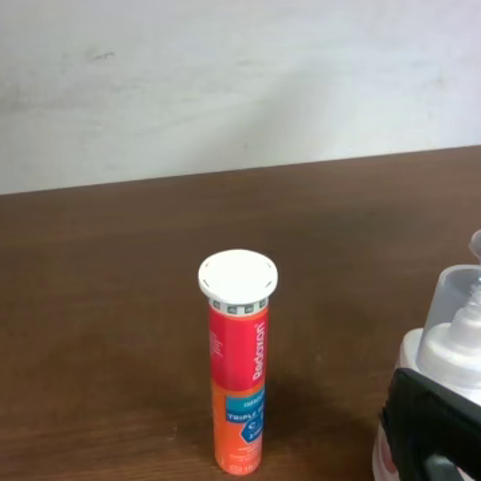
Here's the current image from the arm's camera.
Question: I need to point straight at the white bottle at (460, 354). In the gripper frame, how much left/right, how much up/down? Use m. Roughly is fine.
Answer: Aligning the claw with the white bottle at (460, 354) in the gripper frame takes 0.12 m to the right and 0.05 m down.

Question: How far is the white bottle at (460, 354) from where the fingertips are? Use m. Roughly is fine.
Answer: The fingertips are 0.15 m from the white bottle at (460, 354).

